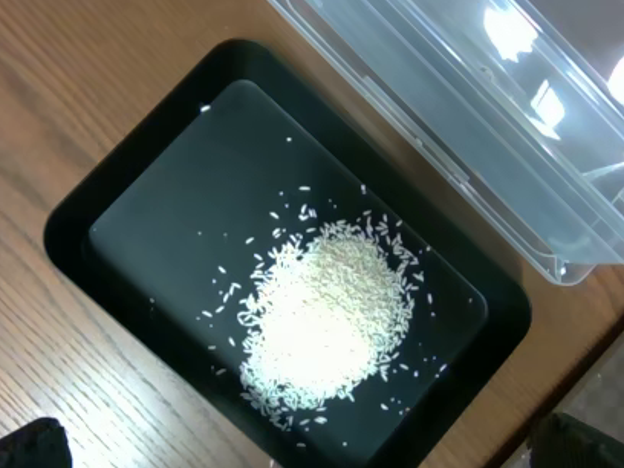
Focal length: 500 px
Hey, how wide's the black tray near (240, 141) (cm)? Leave out the unit.
Answer:
20.4
i need the depth for the black tray near (240, 141)
I need it in cm. Leave out the unit.
Answer:
34.8
how long is the black tray near (240, 141) actually, not in the image
I need it in cm. Leave out the unit.
Answer:
29.5
